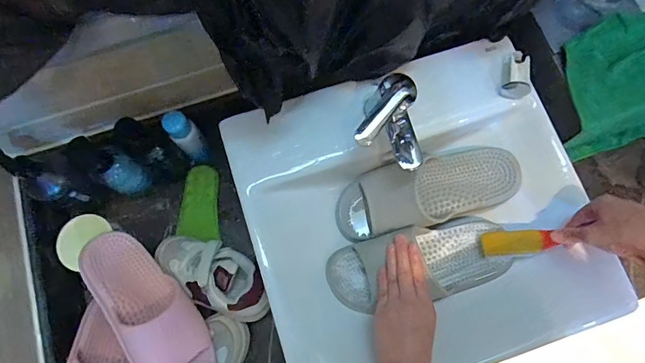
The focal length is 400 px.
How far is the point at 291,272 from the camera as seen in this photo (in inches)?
21.30

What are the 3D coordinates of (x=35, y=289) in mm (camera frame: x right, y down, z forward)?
(-378, 142, 528)

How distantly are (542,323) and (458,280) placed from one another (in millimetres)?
113

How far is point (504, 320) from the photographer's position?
21.26 inches

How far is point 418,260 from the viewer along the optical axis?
1.681 feet

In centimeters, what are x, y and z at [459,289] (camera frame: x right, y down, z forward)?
(18.6, 14.7, 54.8)

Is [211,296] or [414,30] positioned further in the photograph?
[211,296]

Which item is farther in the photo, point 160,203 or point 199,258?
point 160,203

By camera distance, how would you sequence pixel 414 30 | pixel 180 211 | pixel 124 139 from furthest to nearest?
pixel 180 211 → pixel 124 139 → pixel 414 30

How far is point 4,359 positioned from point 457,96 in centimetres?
67.3

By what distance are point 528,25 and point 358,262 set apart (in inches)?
16.82

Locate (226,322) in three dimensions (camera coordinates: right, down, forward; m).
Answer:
(-0.139, 0.204, 0.581)

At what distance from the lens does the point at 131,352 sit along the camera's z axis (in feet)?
1.658

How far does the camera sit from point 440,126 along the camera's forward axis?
617 millimetres

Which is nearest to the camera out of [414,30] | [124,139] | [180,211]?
[414,30]

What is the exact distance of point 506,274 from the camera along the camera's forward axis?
0.545 m

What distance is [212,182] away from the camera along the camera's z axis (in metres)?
0.656

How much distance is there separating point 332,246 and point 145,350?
0.274 metres

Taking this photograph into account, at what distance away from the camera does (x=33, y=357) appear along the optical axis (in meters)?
0.499

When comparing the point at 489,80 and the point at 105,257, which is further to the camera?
the point at 489,80

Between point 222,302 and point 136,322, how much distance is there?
0.354 feet

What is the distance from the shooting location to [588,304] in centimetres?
51.6

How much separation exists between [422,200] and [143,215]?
0.441 meters
